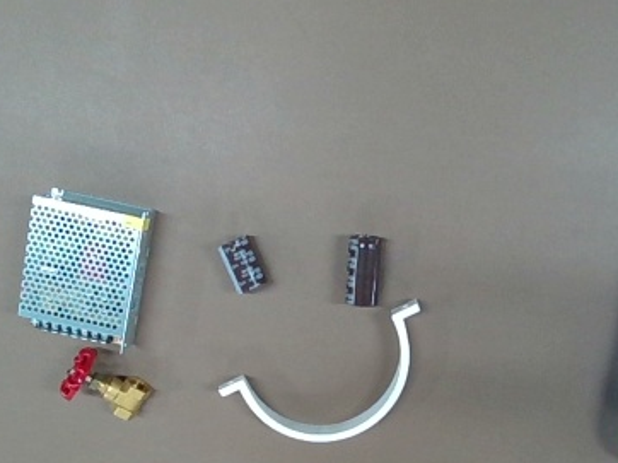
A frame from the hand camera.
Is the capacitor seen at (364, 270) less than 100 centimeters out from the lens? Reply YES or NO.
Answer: YES.
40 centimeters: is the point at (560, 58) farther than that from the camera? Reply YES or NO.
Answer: YES.
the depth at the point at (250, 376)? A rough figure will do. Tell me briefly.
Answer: Approximately 62 centimeters.
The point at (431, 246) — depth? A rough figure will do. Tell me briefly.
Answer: Approximately 60 centimeters.
